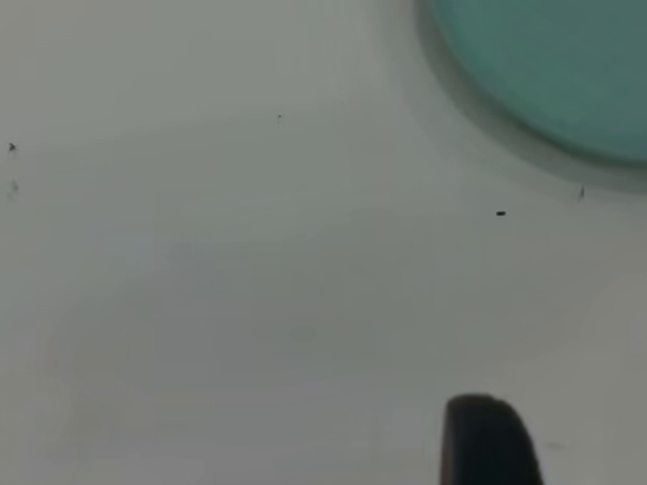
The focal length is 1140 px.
[INFO] tabletop visible: yes
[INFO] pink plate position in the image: not in frame
